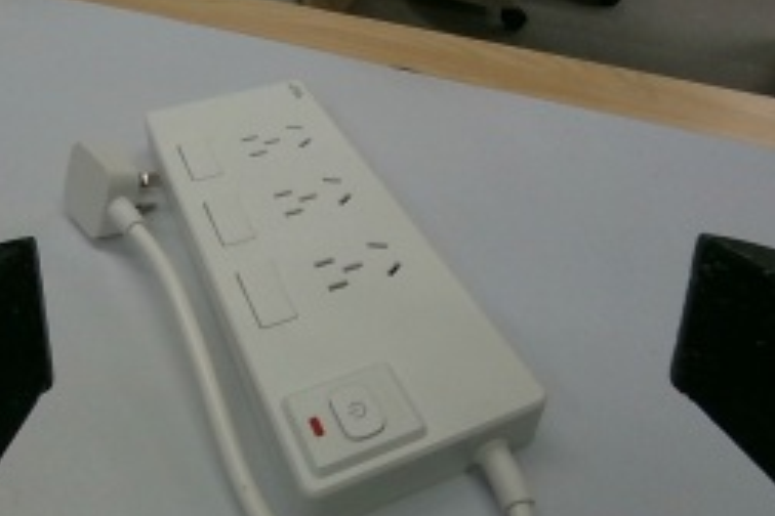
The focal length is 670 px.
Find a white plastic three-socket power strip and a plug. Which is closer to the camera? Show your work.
White plastic three-socket power strip: pixel (389, 379), depth ≈ 21.6 cm
Plug: pixel (103, 176), depth ≈ 28.3 cm
Compare the depths: 21.6 < 28.3
Closer: white plastic three-socket power strip
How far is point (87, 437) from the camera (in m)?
0.229
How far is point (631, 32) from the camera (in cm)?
170.7
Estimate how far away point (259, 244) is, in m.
0.264
